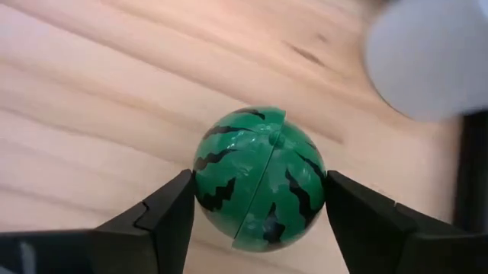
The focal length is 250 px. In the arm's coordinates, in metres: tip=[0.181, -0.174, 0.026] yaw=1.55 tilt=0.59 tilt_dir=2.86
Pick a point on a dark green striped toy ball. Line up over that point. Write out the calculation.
Dark green striped toy ball: pixel (260, 172)
Going straight down, the gripper lands at: (266, 181)
Offset right in the picture: about -0.007 m
Offset up in the picture: about 0.003 m
Picture right, in the arm's axes = (cos(yaw), sin(yaw)) = (cos(1.55), sin(1.55)) = (0.021, 1.000)
Picture up, in the arm's axes = (-sin(yaw), cos(yaw)) = (-1.000, 0.021)
Move = offset right * picture right + offset up * picture up = -0.007 * (0.021, 1.000) + 0.003 * (-1.000, 0.021) = (-0.003, -0.007) m
New position = tip + move = (0.181, -0.174) + (-0.003, -0.007) = (0.178, -0.181) m
Distance to move = sqrt((-0.003)^2 + (-0.007)^2) = 0.008 m
Lined up before the move (within 0.02 m)? 0.008 < 0.02, so yes
